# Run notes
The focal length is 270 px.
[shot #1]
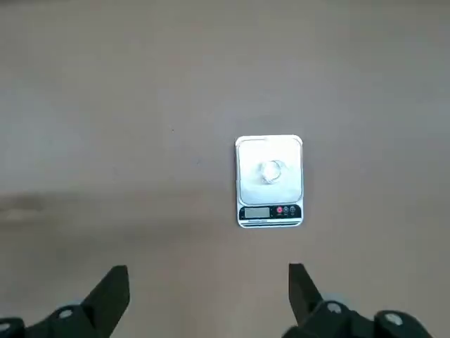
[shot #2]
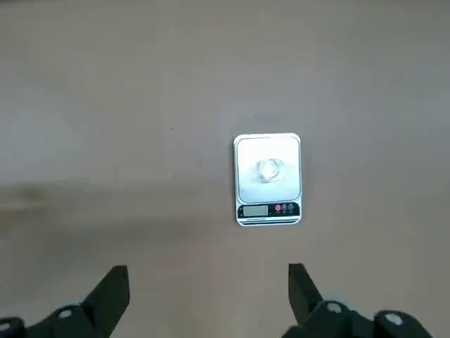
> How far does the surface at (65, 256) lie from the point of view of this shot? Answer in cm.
62.1 centimetres
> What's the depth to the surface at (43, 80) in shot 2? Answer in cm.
59.2 centimetres
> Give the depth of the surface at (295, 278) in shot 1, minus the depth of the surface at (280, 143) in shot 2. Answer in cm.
-46.6 centimetres
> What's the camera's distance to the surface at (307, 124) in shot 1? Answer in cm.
61.6 centimetres
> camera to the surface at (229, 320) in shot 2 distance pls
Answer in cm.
64.3 centimetres
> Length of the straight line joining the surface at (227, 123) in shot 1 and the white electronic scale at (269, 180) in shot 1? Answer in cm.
15.8 centimetres
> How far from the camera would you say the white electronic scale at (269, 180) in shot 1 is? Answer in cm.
58.9 centimetres
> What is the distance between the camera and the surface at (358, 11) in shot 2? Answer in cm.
60.5 centimetres
